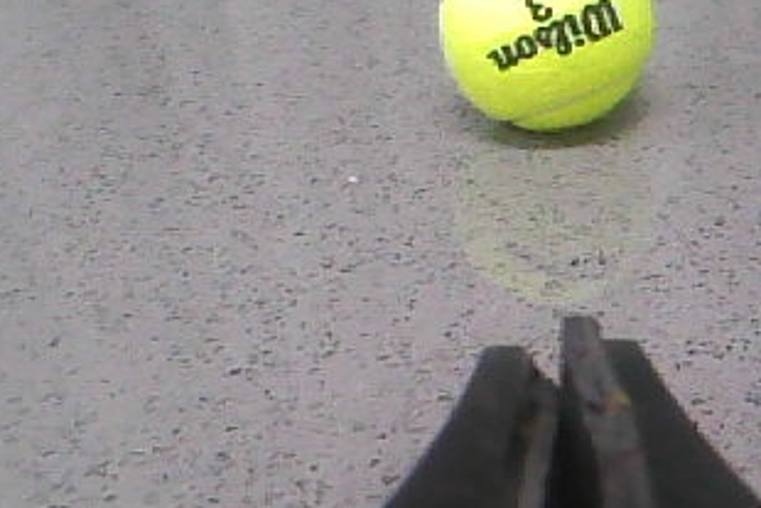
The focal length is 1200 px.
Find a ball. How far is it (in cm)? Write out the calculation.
Pixel: (546, 23)
Edge pixels: (440, 23), (654, 23)
Size in pixels = 654 - 440 = 214 px
True size ≈ 6.7 cm
Depth = focal length · true size / size in pixels = 1200 · 6.7 / 214 = 37.6 cm
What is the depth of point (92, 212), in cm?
35.3
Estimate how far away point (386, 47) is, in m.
0.48
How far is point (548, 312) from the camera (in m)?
0.29
